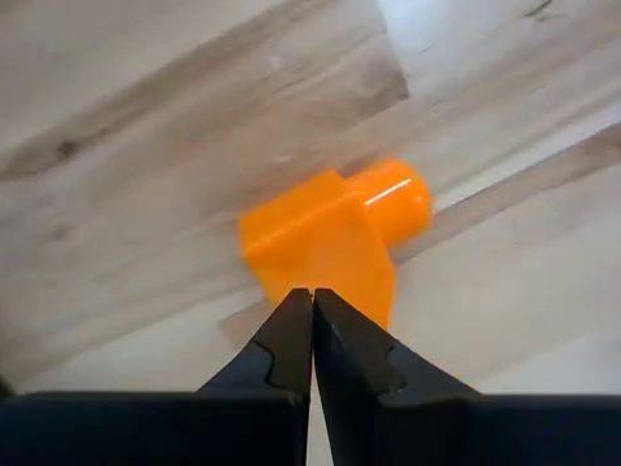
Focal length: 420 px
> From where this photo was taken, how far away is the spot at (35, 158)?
5.0 in
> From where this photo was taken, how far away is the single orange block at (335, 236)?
5.0 in
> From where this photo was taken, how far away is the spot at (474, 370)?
7.7 in
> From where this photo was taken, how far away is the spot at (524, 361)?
7.8 in
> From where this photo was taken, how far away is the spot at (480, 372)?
7.7 in
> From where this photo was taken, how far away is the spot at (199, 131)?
5.3 in
